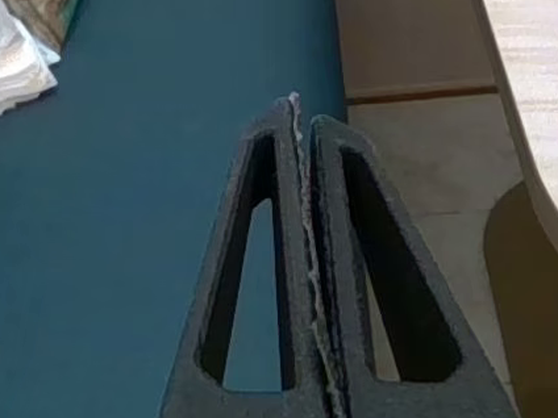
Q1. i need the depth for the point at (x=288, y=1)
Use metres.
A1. 1.120m.

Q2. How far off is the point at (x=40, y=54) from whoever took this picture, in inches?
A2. 41.3in.

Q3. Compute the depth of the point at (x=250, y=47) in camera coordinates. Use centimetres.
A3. 105.0cm.

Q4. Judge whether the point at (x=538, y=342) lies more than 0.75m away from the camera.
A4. Yes.

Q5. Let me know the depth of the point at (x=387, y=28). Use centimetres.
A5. 164.1cm.

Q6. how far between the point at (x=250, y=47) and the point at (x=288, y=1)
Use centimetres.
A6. 11.4cm.

